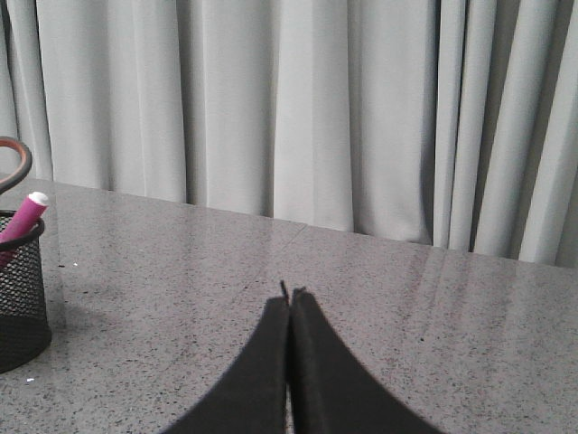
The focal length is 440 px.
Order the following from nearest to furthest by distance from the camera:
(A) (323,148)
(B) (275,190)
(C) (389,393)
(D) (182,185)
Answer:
(C) (389,393) < (A) (323,148) < (B) (275,190) < (D) (182,185)

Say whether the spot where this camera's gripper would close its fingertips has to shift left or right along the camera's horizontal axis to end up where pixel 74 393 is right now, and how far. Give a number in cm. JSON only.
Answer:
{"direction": "left", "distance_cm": 14.7}

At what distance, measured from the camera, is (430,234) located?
661 mm

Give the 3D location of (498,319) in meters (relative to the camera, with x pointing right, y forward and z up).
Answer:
(0.201, 0.435, -0.109)

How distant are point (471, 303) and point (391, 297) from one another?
84 mm

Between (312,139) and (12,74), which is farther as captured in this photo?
(12,74)

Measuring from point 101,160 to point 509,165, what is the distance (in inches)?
25.76

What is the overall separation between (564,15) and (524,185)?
209mm

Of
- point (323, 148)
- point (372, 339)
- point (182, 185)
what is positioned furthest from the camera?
point (182, 185)

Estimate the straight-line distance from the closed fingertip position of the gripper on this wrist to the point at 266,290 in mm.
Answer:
349

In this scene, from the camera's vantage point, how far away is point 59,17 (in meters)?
0.723

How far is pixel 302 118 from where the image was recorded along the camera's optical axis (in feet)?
2.127

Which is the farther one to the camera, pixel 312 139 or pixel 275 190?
pixel 275 190

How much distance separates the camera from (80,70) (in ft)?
2.441

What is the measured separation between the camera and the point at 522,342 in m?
0.400

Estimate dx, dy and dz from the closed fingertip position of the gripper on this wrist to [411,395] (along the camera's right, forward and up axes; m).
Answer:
(0.085, 0.204, -0.103)

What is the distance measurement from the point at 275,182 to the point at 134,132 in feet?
0.894

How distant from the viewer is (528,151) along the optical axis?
579 millimetres

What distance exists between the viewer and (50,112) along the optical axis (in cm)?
78.2

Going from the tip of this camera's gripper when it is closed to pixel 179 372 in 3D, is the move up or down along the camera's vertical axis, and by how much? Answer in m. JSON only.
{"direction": "down", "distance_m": 0.089}

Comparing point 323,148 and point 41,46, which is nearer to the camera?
point 323,148

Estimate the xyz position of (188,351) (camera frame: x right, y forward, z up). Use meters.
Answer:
(-0.082, 0.352, -0.114)

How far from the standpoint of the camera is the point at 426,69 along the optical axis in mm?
587

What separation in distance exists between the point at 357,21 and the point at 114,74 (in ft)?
1.398

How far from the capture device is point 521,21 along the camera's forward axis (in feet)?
1.740

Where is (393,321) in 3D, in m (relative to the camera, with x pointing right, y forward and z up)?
(0.095, 0.419, -0.107)

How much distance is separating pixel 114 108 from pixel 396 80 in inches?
19.19
